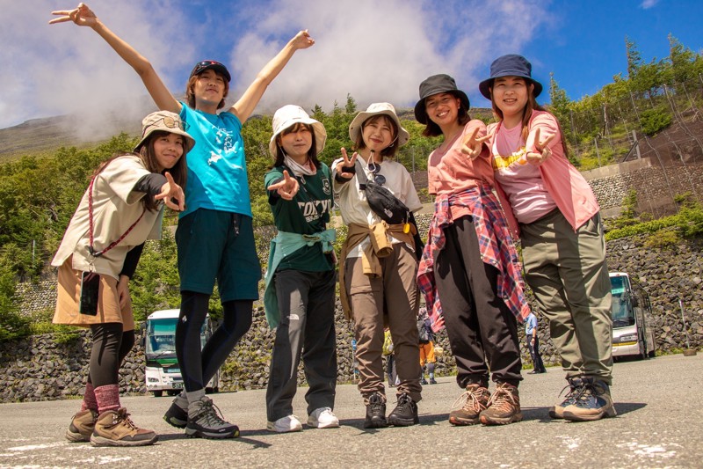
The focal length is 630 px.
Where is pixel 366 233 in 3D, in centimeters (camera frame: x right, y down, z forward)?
(10, -1, 398)

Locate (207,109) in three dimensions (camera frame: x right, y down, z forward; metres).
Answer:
(-0.92, -0.80, 4.01)

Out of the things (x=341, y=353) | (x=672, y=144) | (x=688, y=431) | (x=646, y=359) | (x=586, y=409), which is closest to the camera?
(x=688, y=431)

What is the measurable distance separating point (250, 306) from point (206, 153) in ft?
3.14

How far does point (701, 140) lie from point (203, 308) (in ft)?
117

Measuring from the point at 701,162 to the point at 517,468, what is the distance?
34638 mm

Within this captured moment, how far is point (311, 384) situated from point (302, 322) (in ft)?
1.40

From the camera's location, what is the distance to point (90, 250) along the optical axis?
3.27 meters

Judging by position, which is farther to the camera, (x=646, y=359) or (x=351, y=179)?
(x=646, y=359)

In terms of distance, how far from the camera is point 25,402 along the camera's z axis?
22.2m

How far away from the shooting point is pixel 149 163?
354 centimetres

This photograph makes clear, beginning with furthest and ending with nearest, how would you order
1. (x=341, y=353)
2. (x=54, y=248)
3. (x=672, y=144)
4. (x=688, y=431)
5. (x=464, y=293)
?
(x=54, y=248), (x=672, y=144), (x=341, y=353), (x=464, y=293), (x=688, y=431)

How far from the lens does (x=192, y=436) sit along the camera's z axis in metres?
3.29

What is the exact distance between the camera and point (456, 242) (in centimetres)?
371

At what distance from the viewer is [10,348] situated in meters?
25.3

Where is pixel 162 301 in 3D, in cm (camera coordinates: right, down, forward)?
(-818, 288, 2711)

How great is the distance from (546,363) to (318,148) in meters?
19.1

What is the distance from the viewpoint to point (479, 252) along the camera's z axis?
3.57m

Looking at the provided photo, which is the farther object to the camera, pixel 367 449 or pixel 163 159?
pixel 163 159

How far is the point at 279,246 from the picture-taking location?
405 centimetres

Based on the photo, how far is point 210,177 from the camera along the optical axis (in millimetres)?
3699

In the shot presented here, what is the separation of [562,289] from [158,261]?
30216 mm

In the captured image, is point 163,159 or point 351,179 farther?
point 351,179
